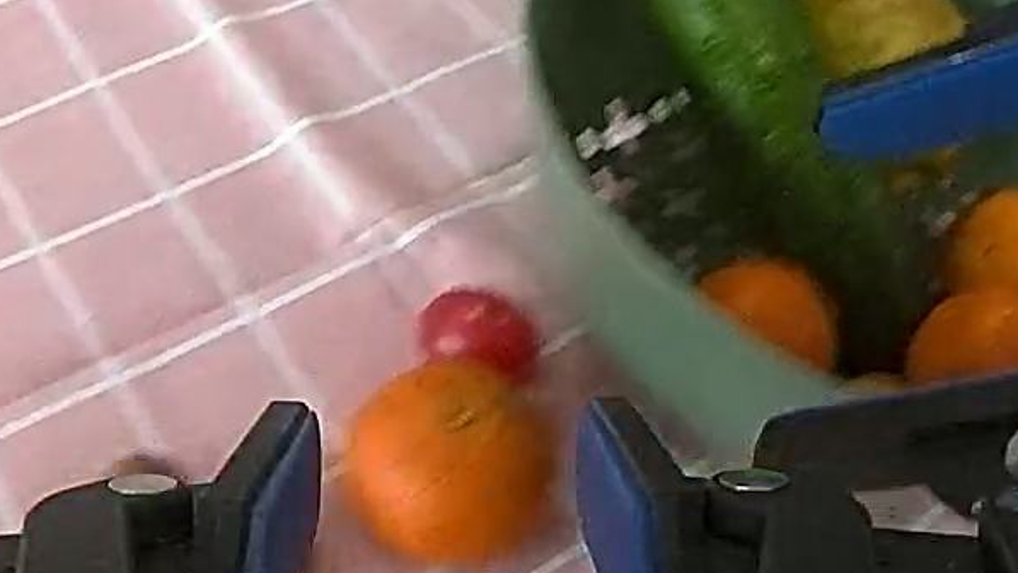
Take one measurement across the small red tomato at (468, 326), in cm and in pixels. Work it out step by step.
Real size ≈ 2.9 cm
Endpoints: (419, 314), (538, 344)
Apparent size = √((538 − 419)² + (344 − 314)²) = 123 px
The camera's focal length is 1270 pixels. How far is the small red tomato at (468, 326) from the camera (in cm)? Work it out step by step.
Distance from the camera = focal length × real size ÷ apparent size = 1270 × 2.9 ÷ 123 = 29.9 cm
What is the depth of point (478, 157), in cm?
35.3
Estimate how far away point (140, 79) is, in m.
0.36
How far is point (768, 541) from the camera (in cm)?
10.1
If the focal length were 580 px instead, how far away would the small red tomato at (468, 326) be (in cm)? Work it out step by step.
Distance from the camera = focal length × real size ÷ apparent size = 580 × 2.9 ÷ 123 = 13.7 cm
